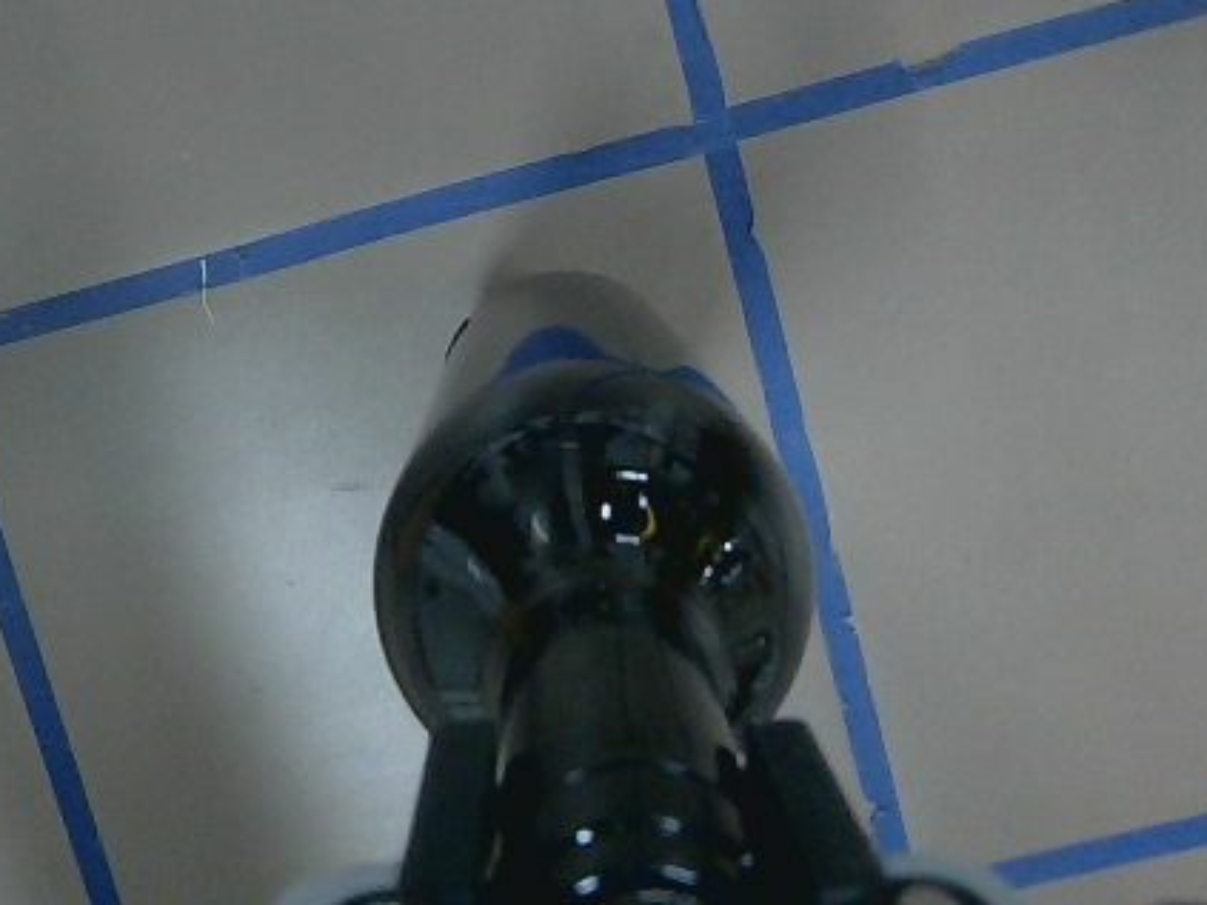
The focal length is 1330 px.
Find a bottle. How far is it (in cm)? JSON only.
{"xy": [592, 563], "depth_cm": 18.6}
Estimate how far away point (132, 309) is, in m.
0.392
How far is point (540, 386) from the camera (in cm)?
21.3
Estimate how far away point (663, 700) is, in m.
0.151
